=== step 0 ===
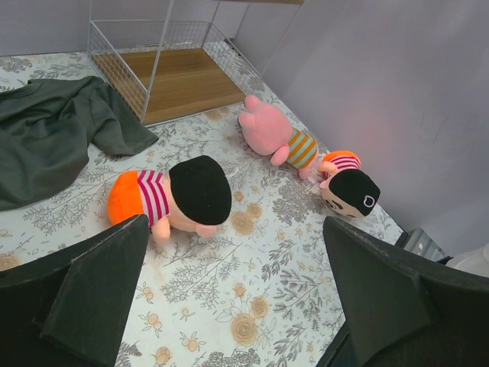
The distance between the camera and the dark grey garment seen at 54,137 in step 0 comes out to 43.1 centimetres.
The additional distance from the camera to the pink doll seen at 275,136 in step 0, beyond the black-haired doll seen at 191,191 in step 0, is 19.0 centimetres.
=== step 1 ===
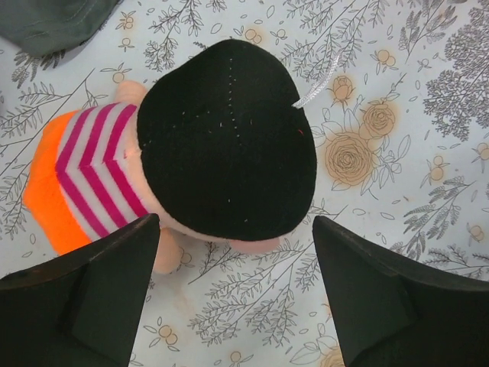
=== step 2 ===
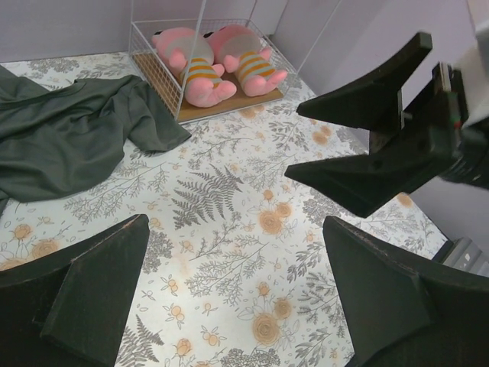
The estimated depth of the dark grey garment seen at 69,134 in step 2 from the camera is 45.9 centimetres.
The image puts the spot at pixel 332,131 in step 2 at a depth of 72.9 centimetres.
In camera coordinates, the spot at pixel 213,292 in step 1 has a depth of 23.1 centimetres.
